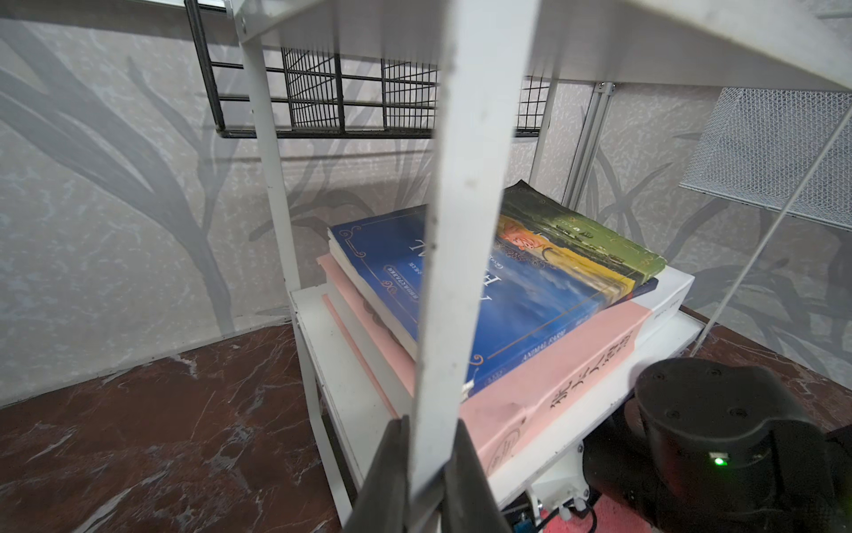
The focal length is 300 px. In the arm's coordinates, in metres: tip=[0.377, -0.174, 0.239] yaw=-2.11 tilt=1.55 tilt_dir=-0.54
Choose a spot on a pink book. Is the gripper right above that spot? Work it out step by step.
Pink book: pixel (522, 402)
Spot straight below the gripper: below the image
Offset right in the image ≈ 0.045 m
Offset up in the image ≈ 0.032 m
Image right, in the arm's axes = (cos(yaw), sin(yaw)) = (cos(-2.11), sin(-2.11)) = (-0.513, -0.858)
Image up, in the arm's axes = (-sin(yaw), cos(yaw)) = (0.858, -0.513)
Move = offset right * image right + offset up * image up = 0.045 * (-0.513, -0.858) + 0.032 * (0.858, -0.513) = (0.004, -0.055) m
New position = tip + move = (0.377, -0.174) + (0.004, -0.055) = (0.381, -0.229) m
Distance to move = sqrt(0.004^2 + (-0.055)^2) = 0.055 m
Lined up (within 0.02 m)? 0.055 >= 0.02, so no
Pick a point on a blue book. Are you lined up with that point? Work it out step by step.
Blue book: pixel (548, 282)
Spot straight below the gripper: below the image
Offset right in the image ≈ 0.078 m
Offset up in the image ≈ 0.101 m
Image right, in the arm's axes = (cos(yaw), sin(yaw)) = (cos(-2.11), sin(-2.11)) = (-0.513, -0.858)
Image up, in the arm's axes = (-sin(yaw), cos(yaw)) = (0.858, -0.513)
Move = offset right * image right + offset up * image up = 0.078 * (-0.513, -0.858) + 0.101 * (0.858, -0.513) = (0.047, -0.119) m
New position = tip + move = (0.377, -0.174) + (0.047, -0.119) = (0.424, -0.293) m
Distance to move = sqrt(0.047^2 + (-0.119)^2) = 0.128 m
Lined up (within 0.02 m)? 0.128 >= 0.02, so no
